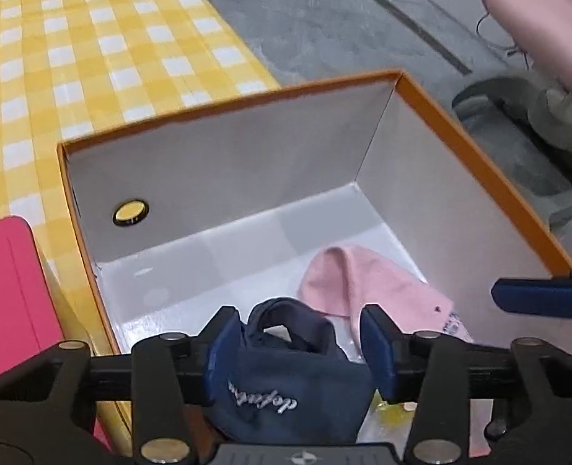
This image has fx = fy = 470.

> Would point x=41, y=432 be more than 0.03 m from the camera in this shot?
Yes.
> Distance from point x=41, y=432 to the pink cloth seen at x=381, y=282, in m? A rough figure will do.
Looks like 0.24 m.
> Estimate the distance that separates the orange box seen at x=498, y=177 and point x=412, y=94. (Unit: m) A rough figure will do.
roughly 0.08 m
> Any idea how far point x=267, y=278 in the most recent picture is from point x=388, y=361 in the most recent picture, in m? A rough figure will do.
I get 0.20 m.
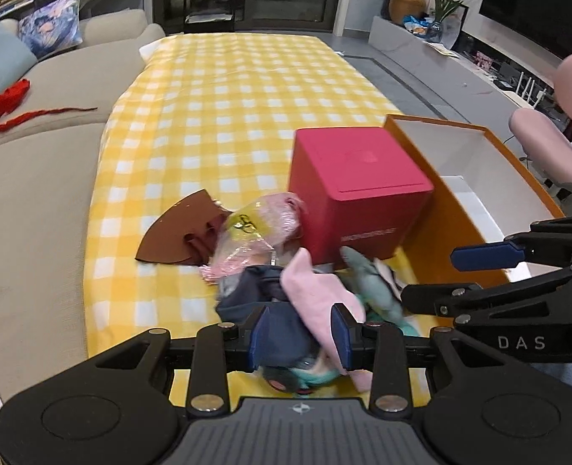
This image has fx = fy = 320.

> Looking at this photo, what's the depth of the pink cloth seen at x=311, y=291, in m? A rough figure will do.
Roughly 0.26 m.
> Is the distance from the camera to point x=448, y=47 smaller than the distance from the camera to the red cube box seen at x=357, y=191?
No.
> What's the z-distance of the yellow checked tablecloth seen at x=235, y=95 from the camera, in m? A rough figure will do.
I'd say 0.60 m.
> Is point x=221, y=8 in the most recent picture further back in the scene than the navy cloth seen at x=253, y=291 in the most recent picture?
Yes.
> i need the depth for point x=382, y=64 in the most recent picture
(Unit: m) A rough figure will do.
Roughly 2.03 m.
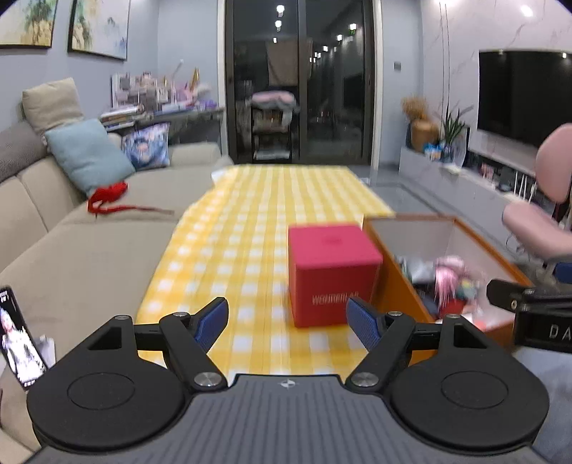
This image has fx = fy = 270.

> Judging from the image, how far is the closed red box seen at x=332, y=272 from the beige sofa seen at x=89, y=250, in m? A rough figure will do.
I get 0.64 m.
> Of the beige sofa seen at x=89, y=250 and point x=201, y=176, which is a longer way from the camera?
The farther one is point x=201, y=176.
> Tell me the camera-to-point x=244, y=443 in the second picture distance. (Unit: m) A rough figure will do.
Depth: 0.05 m.
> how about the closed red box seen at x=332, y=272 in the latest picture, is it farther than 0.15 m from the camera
Yes.
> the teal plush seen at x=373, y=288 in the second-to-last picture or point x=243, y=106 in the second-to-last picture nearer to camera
the teal plush seen at x=373, y=288 in the second-to-last picture
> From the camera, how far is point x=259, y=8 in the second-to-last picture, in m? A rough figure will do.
The depth is 2.32 m.
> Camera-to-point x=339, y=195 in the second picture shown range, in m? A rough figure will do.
Roughly 0.26 m.
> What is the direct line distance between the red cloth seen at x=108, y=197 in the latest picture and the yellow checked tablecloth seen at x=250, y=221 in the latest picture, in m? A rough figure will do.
Estimated: 0.59 m.
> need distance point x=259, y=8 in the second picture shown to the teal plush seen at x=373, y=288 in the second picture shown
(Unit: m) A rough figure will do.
It comes to 2.94 m.
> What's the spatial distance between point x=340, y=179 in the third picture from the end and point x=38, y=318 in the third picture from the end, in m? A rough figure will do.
Best guess: 0.24 m.
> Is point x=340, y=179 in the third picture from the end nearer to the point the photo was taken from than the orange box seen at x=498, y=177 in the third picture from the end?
No.
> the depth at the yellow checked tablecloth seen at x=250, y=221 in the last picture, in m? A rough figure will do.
About 0.70 m from the camera.
